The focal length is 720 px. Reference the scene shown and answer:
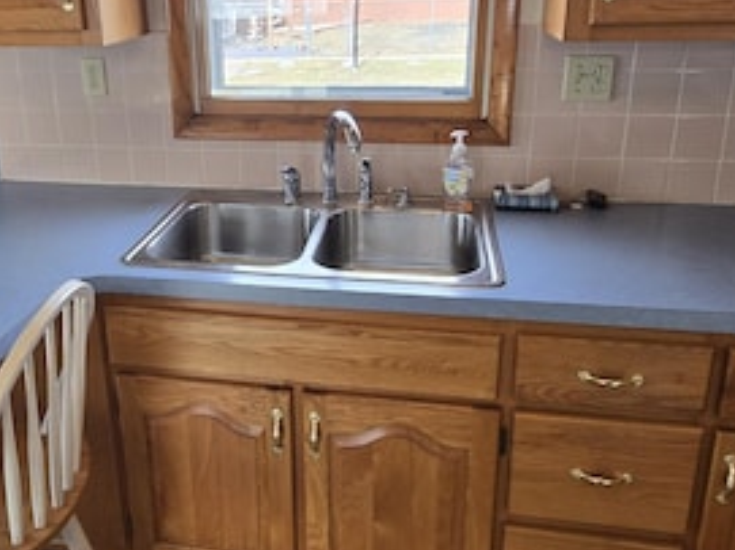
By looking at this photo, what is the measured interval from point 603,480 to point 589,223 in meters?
0.56

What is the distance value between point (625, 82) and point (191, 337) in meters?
1.18

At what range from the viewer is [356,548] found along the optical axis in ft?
5.51

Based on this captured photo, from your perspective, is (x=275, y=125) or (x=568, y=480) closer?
(x=568, y=480)

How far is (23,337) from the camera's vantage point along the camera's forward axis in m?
0.98

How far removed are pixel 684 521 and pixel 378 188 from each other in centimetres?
98

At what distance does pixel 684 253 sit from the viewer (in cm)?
159

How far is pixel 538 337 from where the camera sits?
4.67ft

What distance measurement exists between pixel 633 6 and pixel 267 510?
131 cm

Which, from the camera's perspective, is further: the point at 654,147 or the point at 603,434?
the point at 654,147

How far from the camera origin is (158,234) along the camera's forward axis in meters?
1.65

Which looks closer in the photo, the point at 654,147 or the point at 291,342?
the point at 291,342

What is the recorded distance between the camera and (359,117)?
1894 millimetres

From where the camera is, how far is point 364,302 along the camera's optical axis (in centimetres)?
140

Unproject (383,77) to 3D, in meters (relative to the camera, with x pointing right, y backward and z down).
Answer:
(0.03, -1.91, -0.54)

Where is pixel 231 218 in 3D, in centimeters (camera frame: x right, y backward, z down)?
(-37, -186, -16)

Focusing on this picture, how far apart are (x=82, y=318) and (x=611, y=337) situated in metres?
0.95

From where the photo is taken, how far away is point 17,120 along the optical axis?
75.3 inches

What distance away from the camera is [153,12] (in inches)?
69.7

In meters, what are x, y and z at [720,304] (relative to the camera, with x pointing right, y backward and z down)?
(0.59, -1.37, 0.04)

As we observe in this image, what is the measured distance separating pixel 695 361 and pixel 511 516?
0.49m
